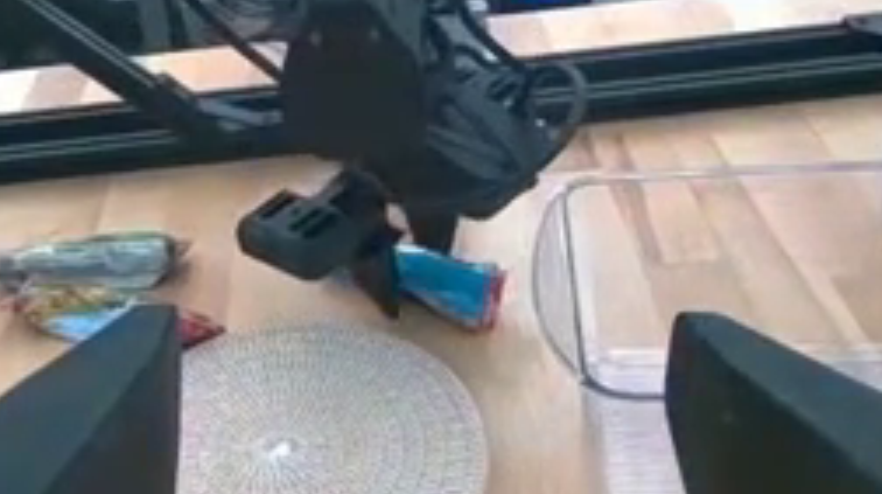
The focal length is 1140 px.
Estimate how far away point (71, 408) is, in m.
0.08
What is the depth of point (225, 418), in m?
0.56
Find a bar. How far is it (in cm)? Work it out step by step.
Location: (446, 285)
Opposite edges: (397, 276), (499, 300)
Span in pixels = √((499 − 397)² + (300 − 276)²) = 105 px
True span ≈ 5.6 cm
Distance from the camera = focal length × true span / span in pixels = 1140 × 5.6 / 105 = 60.8 cm
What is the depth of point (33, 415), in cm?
8.1
